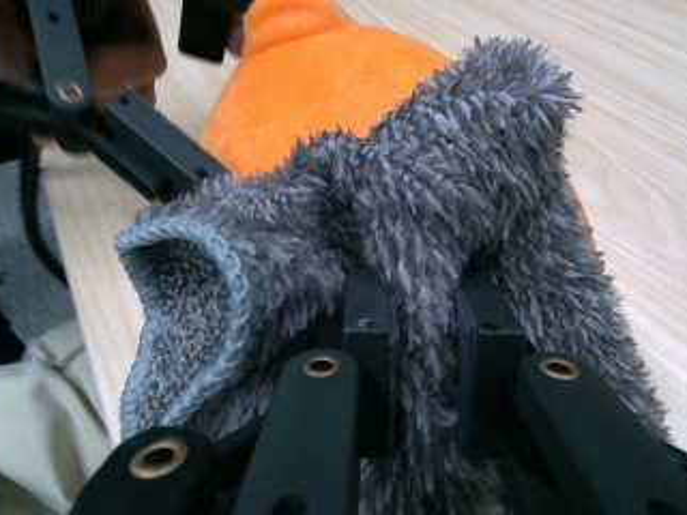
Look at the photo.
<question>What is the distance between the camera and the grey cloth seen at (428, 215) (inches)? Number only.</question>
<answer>3.2</answer>
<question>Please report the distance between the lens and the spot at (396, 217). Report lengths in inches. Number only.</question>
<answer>3.2</answer>
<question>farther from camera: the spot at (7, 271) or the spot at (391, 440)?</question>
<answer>spot at (7, 271)</answer>
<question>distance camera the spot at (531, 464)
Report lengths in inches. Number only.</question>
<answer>2.5</answer>
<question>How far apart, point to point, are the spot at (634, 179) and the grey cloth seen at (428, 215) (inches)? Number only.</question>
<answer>7.3</answer>
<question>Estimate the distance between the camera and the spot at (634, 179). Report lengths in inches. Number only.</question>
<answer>8.5</answer>
